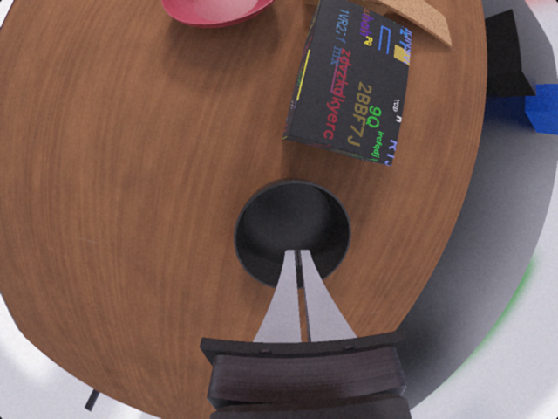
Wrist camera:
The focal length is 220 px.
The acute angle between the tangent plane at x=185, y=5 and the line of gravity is 50 degrees.
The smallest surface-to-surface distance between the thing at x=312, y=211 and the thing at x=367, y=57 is 29 mm.
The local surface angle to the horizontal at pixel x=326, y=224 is 0 degrees.
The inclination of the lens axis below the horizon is 73 degrees.
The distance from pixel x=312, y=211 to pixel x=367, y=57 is 147 mm.
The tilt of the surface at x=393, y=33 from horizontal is 0 degrees.
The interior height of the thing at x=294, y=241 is 38 mm.
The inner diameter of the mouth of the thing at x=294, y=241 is 94 mm.
